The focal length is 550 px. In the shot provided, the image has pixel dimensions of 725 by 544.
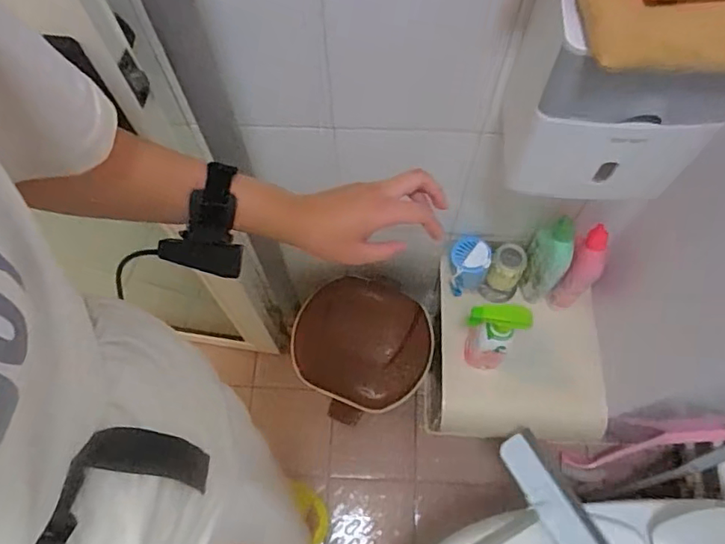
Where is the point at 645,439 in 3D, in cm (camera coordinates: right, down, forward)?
(59.2, 35.1, 114.4)

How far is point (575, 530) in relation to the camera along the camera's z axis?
82.1 centimetres

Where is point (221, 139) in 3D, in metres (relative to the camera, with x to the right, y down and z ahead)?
(-0.157, -0.148, 0.609)

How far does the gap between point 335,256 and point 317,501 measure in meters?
0.900

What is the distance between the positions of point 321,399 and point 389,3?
93.0 cm

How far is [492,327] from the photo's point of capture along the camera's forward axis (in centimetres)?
86.1

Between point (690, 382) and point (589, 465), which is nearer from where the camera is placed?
point (690, 382)

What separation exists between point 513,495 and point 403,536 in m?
0.262

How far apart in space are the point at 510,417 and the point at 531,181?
0.531 meters

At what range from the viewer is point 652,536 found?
2.726 ft

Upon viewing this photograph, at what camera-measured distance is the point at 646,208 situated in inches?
35.97

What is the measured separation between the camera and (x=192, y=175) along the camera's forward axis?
43.5 centimetres

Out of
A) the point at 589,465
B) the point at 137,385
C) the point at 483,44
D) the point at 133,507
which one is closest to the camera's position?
the point at 133,507

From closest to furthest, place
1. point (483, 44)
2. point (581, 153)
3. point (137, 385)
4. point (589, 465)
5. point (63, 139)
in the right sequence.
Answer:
point (63, 139)
point (137, 385)
point (581, 153)
point (483, 44)
point (589, 465)

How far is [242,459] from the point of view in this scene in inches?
22.68

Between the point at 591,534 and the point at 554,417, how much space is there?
0.202 m

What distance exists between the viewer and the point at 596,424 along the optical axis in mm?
947

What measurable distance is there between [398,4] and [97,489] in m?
0.562

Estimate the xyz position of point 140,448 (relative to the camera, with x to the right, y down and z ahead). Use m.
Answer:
(-0.158, 0.126, 0.389)

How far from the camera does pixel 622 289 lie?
102.1cm

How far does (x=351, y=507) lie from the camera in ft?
4.024

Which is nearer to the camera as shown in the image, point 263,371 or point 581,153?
point 581,153

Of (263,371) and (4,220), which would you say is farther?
(263,371)
